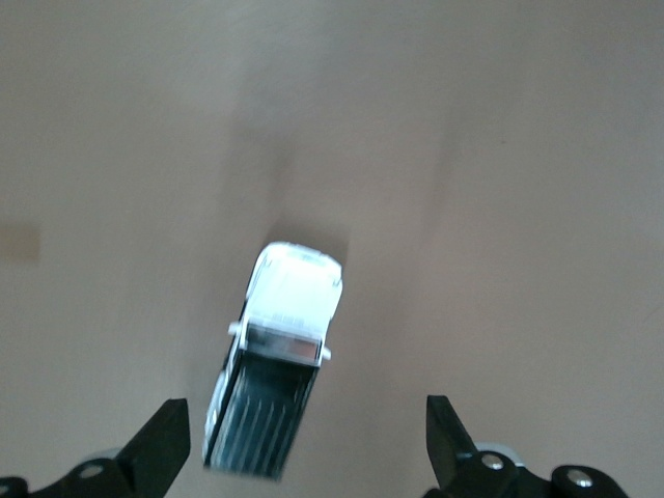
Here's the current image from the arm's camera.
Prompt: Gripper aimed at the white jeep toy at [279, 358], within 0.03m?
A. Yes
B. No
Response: A

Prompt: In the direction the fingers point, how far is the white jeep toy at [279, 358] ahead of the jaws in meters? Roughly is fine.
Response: 0.05m

